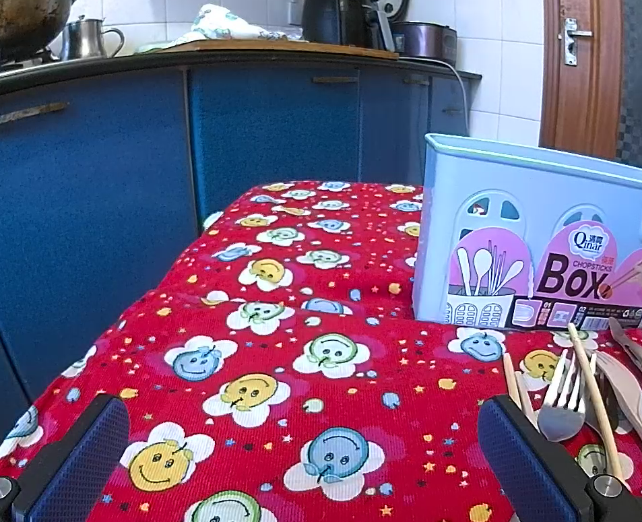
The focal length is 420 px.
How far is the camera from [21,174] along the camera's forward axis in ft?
1.430

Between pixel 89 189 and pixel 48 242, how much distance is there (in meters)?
0.096

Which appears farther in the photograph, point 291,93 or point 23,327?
point 291,93

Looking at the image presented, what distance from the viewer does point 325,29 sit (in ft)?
3.730

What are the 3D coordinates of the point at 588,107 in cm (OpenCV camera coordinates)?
(94.7, -55.1, 117.9)

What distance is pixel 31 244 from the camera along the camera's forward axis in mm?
474

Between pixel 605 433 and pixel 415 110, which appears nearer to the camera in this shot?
pixel 605 433

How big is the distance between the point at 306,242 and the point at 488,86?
1410 millimetres

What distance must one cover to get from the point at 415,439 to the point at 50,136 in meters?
0.552

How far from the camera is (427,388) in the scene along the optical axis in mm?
196

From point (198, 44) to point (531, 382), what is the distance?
626 mm

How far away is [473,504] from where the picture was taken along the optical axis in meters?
0.134

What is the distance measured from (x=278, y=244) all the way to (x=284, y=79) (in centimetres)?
51.0

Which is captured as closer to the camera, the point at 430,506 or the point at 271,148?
the point at 430,506

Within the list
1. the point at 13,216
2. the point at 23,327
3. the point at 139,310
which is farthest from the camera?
the point at 23,327

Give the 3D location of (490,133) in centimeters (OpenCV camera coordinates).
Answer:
(66.6, -50.5, 148.5)

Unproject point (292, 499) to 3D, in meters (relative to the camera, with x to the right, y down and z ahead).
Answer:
(-0.010, 0.090, 0.140)

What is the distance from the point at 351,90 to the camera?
0.908 m

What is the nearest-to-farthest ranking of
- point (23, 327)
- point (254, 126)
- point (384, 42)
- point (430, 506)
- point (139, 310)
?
point (430, 506), point (139, 310), point (23, 327), point (254, 126), point (384, 42)

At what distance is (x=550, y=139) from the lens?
1.316m

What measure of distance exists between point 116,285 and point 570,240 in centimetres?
61.1

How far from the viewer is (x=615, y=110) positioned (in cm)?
111.7

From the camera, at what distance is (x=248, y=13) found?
1.178 metres
